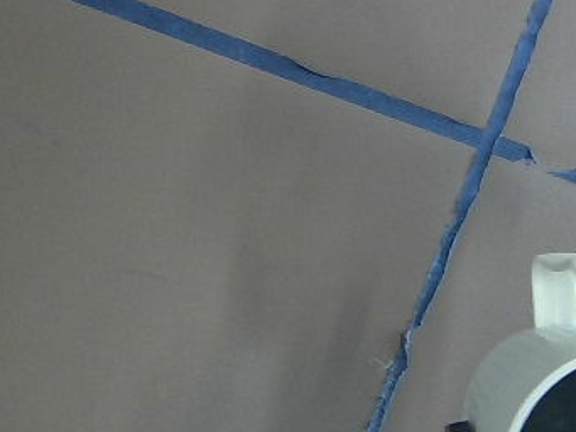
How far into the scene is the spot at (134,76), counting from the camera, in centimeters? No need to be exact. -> I'd estimate 35 cm.
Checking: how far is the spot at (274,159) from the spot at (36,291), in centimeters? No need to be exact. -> 12 cm or so.
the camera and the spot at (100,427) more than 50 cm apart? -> no
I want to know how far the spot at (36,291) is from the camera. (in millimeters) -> About 369 mm from the camera.
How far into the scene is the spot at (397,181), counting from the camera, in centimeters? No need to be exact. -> That's 39 cm.
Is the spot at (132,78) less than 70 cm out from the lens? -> yes
